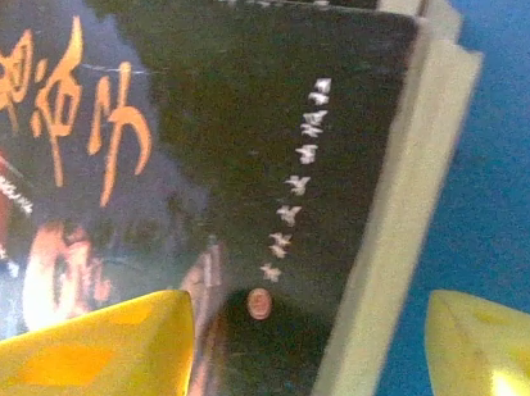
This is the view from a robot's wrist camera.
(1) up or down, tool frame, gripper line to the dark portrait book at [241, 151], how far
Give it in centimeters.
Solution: Up 2.5cm.
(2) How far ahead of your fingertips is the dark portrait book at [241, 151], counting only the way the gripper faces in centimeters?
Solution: 1.8cm.
